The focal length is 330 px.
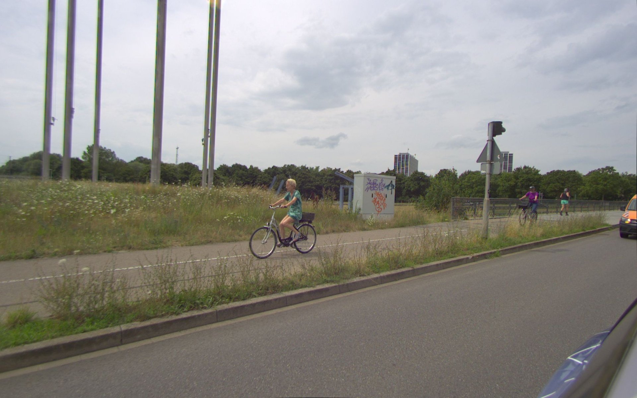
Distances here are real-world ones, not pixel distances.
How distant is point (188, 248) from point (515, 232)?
9795 millimetres

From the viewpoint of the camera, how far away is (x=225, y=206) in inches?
483

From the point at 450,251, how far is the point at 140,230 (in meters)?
8.06

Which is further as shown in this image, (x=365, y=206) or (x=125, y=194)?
(x=365, y=206)

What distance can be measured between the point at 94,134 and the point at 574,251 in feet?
77.4

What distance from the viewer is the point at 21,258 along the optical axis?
6.19 m

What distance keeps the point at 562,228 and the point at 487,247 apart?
20.2 feet

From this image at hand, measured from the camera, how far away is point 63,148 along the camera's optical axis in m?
14.1

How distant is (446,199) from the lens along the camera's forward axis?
19994 mm

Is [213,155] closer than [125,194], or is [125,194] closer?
[125,194]

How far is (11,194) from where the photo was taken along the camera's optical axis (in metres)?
11.8

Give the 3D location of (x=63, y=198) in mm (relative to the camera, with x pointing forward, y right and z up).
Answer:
(11705, -8903, -101)

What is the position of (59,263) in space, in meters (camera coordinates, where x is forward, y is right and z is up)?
(5.84, -4.53, -1.17)

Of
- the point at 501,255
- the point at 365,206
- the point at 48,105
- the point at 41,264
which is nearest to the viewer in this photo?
the point at 41,264

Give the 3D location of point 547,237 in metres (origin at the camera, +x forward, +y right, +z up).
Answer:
(11.17, 7.90, -1.40)

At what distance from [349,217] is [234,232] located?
18.3 feet

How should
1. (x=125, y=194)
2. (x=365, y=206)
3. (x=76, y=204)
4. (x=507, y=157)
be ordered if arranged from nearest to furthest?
1. (x=507, y=157)
2. (x=76, y=204)
3. (x=125, y=194)
4. (x=365, y=206)

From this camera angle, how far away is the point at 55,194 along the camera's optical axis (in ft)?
39.9

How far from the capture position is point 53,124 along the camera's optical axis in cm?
1653

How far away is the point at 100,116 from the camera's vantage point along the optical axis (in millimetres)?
19944

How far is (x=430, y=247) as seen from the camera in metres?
7.74

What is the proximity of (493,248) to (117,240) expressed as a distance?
932 cm

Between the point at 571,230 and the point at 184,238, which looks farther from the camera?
the point at 571,230
